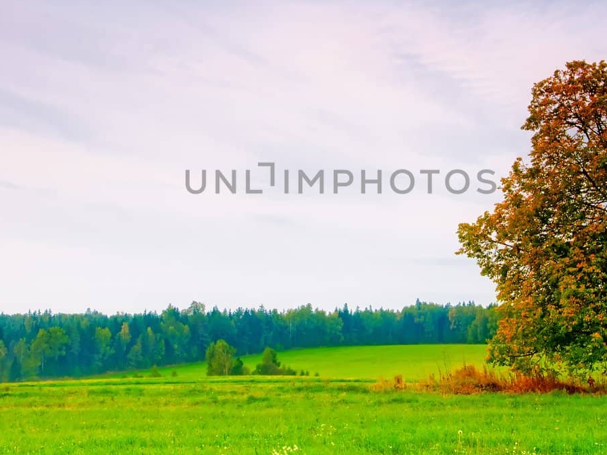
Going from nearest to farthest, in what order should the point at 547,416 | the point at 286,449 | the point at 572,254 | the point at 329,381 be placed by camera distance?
the point at 286,449, the point at 547,416, the point at 572,254, the point at 329,381

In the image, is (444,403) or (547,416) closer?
(547,416)

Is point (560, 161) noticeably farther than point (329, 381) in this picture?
No

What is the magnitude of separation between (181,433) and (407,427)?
5.25 metres

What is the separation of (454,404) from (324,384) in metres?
15.8

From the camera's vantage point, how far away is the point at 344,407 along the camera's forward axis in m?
23.2

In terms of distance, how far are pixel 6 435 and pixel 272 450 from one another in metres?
7.82

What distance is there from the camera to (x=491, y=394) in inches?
1106

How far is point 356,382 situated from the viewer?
42.2 metres

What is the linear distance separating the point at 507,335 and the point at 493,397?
5072mm

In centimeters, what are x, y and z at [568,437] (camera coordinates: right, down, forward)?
(529, 416, 1283)

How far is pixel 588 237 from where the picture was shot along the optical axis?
2871 centimetres

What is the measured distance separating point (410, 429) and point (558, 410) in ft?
24.9

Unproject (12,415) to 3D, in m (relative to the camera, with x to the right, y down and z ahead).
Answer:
(-9.80, 6.31, 22.81)

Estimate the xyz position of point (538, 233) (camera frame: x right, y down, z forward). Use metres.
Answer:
(11.40, 0.30, 30.50)

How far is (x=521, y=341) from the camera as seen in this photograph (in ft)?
97.5

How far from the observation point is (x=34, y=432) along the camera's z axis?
16741mm

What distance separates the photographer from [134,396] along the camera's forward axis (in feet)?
111

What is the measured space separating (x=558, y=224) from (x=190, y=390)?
70.9 feet

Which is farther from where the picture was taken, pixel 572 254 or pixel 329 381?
pixel 329 381

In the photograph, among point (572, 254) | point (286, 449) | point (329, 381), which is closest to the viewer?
point (286, 449)

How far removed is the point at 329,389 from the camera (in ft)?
114

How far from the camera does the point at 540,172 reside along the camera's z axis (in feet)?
101
